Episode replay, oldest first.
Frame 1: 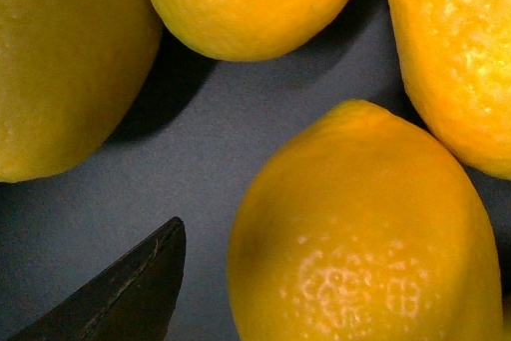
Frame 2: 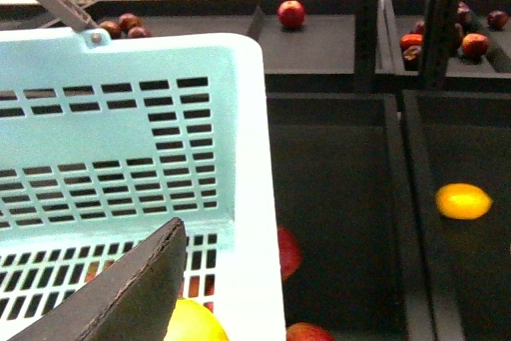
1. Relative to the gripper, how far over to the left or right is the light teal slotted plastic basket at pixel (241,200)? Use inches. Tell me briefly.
2 inches left, roughly.
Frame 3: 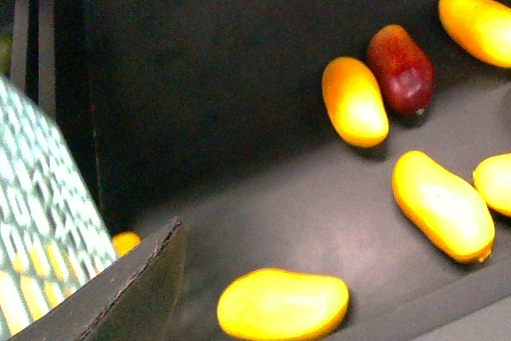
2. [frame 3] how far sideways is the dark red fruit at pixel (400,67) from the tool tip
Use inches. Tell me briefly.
Estimate: 3 inches right.
